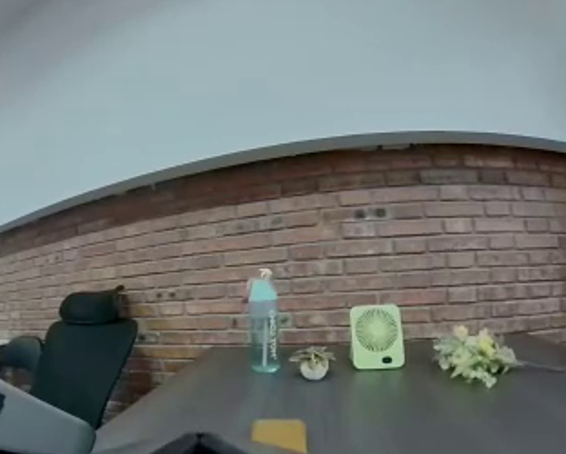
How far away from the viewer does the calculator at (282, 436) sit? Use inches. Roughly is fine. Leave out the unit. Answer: 13
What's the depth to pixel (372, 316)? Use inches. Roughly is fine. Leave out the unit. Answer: 28
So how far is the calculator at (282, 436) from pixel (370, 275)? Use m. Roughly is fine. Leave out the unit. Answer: 0.72
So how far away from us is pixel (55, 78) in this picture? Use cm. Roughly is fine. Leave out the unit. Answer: 110
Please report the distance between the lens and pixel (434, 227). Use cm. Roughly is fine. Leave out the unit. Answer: 99
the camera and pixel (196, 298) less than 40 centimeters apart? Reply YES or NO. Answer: NO.
